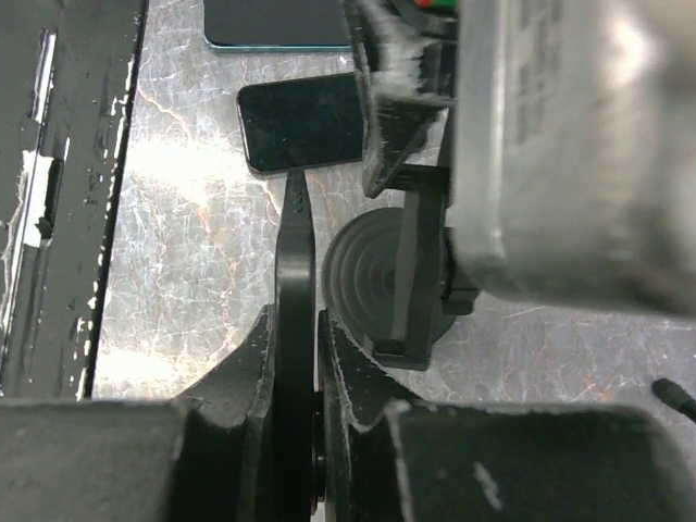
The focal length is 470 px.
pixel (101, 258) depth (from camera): 343 mm
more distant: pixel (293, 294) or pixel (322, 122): Pixel (322, 122)
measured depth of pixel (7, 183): 333 mm
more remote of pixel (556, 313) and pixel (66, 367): Pixel (556, 313)
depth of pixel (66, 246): 339 mm
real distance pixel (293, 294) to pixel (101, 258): 312 mm
